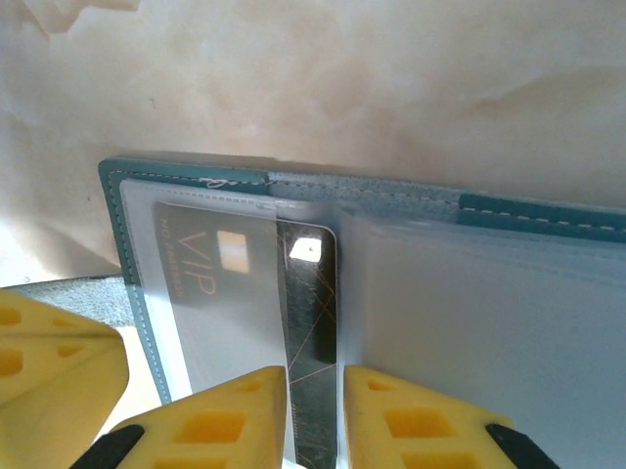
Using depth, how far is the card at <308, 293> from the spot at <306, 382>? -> 1.1 in
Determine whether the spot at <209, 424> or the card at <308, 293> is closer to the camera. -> The spot at <209, 424>
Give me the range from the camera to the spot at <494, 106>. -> 2.7 in
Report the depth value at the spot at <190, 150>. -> 3.9 in
